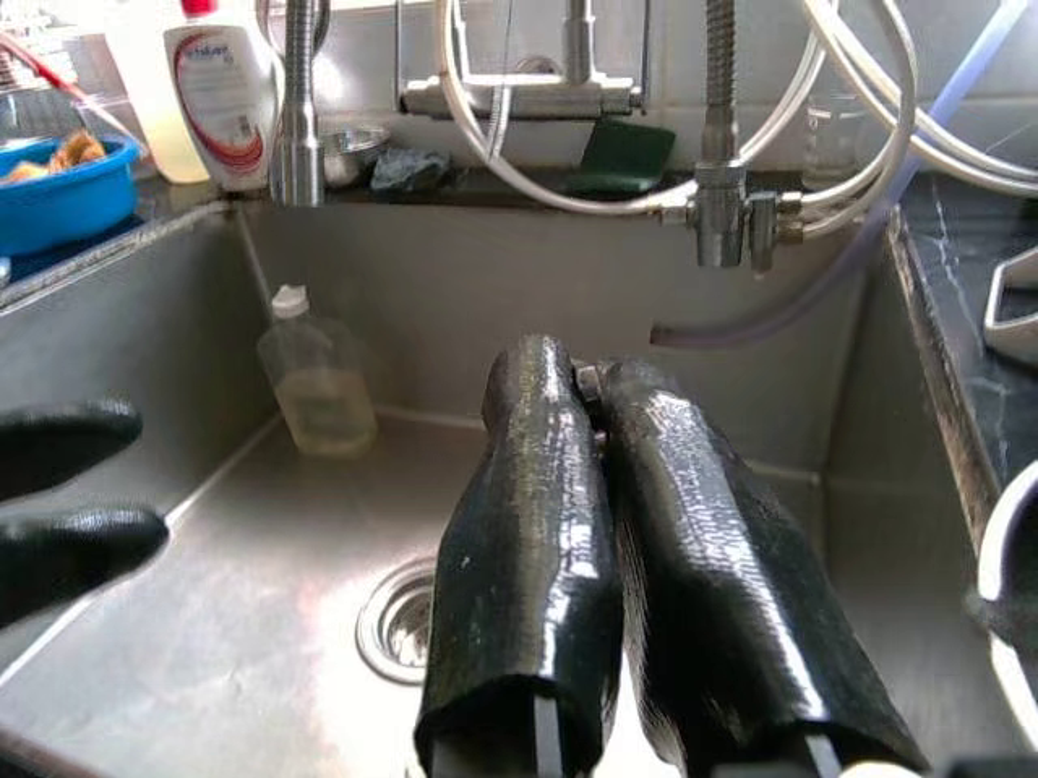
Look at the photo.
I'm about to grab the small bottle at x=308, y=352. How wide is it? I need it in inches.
I'd say 3.2 inches.
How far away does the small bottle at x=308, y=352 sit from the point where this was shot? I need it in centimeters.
Around 56.5 centimeters.
